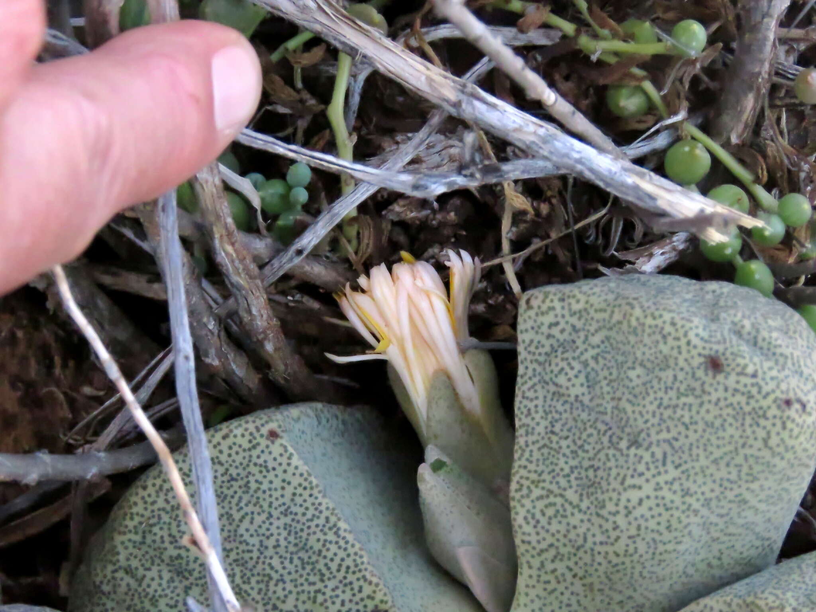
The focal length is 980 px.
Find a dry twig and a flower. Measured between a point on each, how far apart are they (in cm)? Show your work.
Dry twig: pixel (253, 295), depth ≈ 13.8 cm
Flower: pixel (416, 326), depth ≈ 14.7 cm
Difference across the image ≈ 2.3 cm
Depth difference = 14.7 - 13.8 = 0.9 cm
Straight-line distance = √(difference across the image² + depth difference²) = √(2.3² + 0.9²) = 2.5 cm
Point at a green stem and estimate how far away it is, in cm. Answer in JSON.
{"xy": [340, 118], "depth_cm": 13.7}
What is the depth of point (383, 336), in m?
0.15
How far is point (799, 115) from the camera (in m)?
0.15
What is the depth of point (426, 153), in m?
0.15
